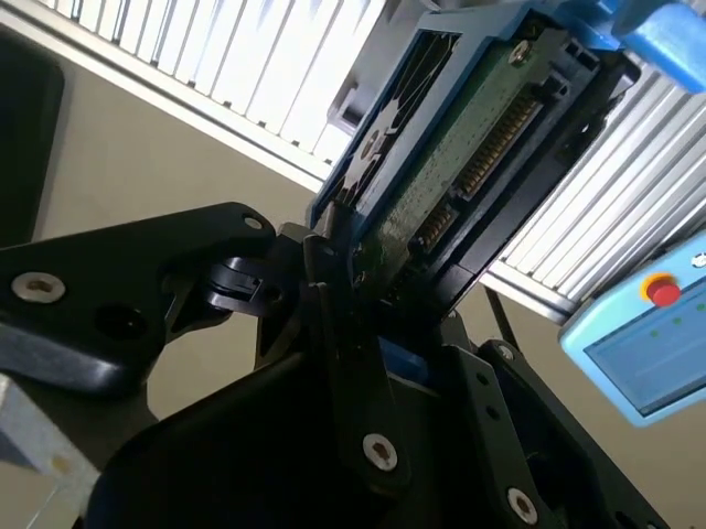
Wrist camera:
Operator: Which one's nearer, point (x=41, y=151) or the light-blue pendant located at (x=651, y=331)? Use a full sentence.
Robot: Looking at point (x=41, y=151) and the light-blue pendant located at (x=651, y=331), the camera sits closer to the light-blue pendant located at (x=651, y=331).
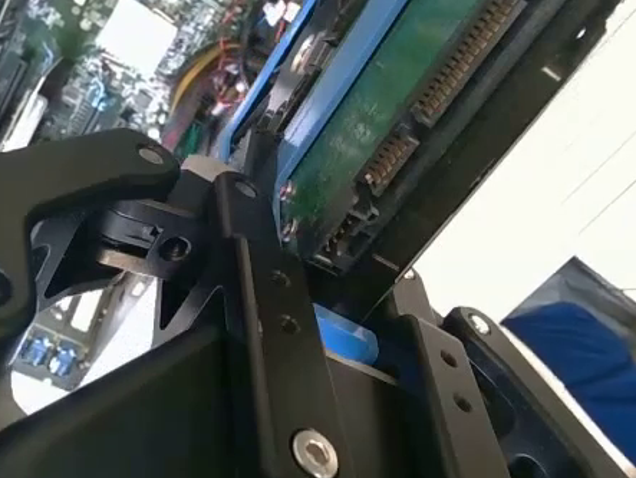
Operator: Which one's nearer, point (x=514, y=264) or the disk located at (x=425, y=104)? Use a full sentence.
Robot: Looking at point (x=514, y=264) and the disk located at (x=425, y=104), the camera sits closer to the disk located at (x=425, y=104).
